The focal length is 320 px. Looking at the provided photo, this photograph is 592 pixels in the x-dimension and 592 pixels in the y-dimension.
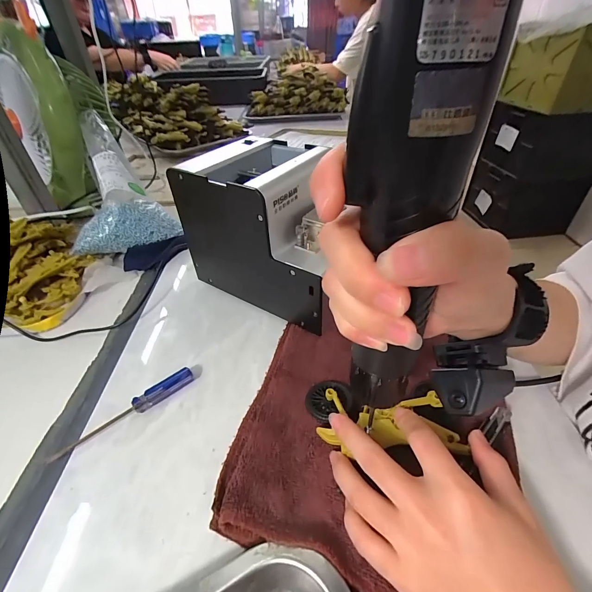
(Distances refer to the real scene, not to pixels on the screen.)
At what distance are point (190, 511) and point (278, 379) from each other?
0.113 metres

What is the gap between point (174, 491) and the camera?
231 millimetres

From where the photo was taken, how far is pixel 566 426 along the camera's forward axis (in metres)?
0.257

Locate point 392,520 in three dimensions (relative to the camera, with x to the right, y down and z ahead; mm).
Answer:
(55, 127, 181)

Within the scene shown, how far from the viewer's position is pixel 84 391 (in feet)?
0.966

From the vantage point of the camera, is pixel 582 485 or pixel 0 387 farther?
pixel 0 387

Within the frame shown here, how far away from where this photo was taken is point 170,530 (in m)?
0.213

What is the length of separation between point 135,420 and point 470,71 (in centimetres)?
30.9

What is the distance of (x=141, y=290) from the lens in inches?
15.82

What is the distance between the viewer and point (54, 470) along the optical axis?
243mm

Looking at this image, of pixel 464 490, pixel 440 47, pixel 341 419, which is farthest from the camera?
pixel 341 419

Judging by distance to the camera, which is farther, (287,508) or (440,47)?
(287,508)

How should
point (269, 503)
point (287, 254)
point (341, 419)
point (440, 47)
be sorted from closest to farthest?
1. point (440, 47)
2. point (269, 503)
3. point (341, 419)
4. point (287, 254)

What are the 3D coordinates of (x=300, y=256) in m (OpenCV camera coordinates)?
(0.004, -0.037, 0.305)

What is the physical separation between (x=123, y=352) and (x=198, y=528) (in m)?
0.189

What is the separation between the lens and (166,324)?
35.8cm

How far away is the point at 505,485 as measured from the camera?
7.60 inches

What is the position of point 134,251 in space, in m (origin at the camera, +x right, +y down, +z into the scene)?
(-0.220, -0.061, 0.434)

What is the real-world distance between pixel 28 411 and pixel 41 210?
30.2 centimetres

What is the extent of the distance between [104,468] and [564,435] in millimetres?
357

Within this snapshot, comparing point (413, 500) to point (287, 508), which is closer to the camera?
point (413, 500)

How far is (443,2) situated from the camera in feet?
0.260

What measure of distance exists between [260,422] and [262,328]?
0.114 m
